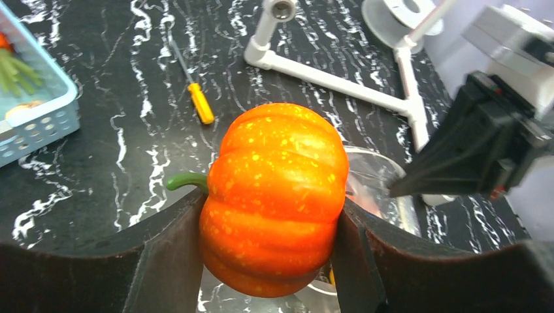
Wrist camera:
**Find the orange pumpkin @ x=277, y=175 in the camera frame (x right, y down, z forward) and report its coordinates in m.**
(0.002, 0.005, 0.094)

